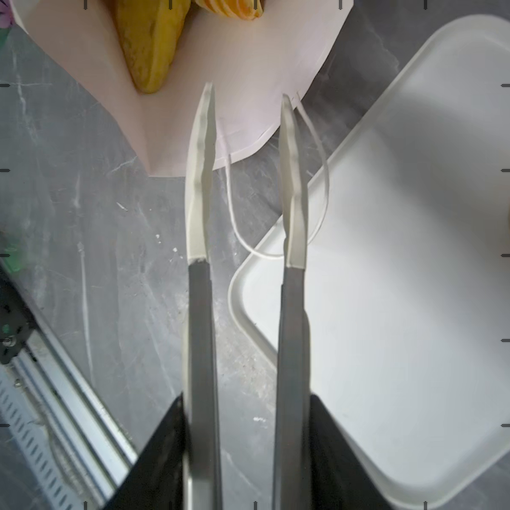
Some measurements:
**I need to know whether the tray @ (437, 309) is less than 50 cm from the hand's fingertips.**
Yes

